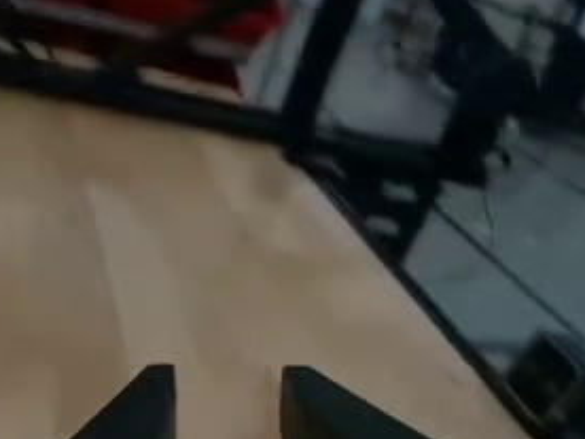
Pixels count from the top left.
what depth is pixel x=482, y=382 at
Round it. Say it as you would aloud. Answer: forty-eight centimetres
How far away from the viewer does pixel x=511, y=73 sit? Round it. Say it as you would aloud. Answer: eighty-seven centimetres
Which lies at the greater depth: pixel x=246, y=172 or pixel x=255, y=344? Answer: pixel x=246, y=172
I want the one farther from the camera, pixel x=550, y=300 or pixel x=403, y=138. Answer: pixel x=550, y=300
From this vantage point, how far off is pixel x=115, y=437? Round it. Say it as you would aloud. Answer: seven centimetres
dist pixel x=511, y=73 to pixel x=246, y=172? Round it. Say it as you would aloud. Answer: thirty-seven centimetres
